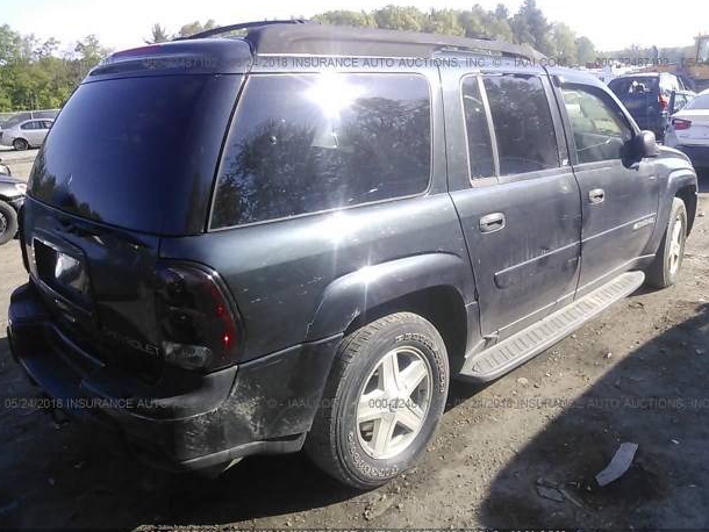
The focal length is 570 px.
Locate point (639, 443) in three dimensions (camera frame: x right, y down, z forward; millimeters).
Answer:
(1523, 946, 3014)

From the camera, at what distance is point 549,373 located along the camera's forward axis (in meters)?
3.80

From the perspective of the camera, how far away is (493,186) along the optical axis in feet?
10.00

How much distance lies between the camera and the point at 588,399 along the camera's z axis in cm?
345

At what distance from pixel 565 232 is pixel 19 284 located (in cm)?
523

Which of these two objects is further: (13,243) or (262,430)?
(13,243)

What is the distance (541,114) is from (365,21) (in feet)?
174

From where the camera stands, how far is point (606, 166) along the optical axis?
3.90 m

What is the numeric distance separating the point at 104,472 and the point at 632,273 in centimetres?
406

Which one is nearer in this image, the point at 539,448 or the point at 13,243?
the point at 539,448

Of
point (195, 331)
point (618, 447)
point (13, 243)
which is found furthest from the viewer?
point (13, 243)

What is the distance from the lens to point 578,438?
3072 millimetres

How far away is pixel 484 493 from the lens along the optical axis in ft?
8.88

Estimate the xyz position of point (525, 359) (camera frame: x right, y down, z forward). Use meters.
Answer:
(0.99, 0.54, 3.28)

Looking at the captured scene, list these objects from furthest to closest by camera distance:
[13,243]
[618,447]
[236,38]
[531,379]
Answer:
[13,243] > [531,379] > [618,447] > [236,38]

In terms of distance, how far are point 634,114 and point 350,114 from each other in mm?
13006

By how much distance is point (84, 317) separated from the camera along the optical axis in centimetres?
245

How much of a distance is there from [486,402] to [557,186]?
139cm

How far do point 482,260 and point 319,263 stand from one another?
106 centimetres

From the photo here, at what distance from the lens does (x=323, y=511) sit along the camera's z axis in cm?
263

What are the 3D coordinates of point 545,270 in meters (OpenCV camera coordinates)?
(1.15, 0.02, 3.41)

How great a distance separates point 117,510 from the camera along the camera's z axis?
2.66m
